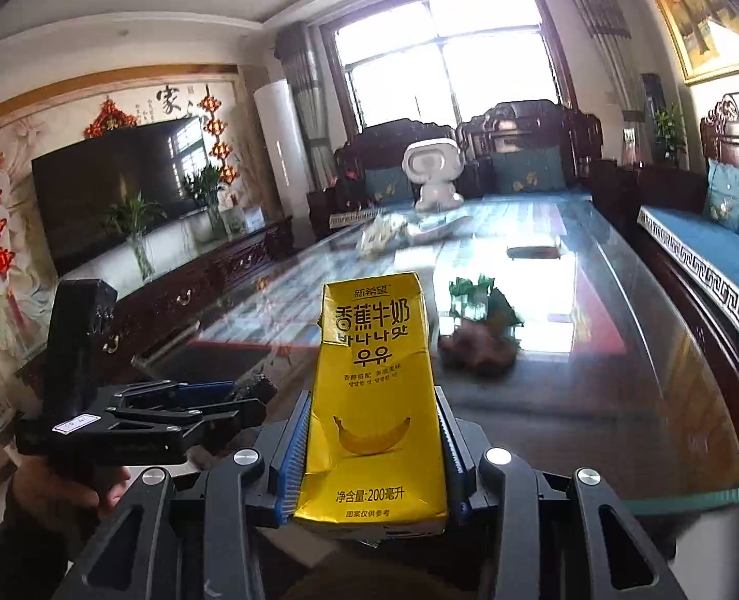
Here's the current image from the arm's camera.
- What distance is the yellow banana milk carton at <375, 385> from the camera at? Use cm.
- ~11.0 cm.
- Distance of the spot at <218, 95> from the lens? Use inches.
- ~86.1 in.
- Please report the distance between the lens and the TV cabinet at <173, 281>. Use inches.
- ~59.5 in.
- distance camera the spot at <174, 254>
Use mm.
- ~2006 mm.
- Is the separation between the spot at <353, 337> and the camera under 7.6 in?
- Yep.
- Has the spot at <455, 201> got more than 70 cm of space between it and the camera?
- Yep.
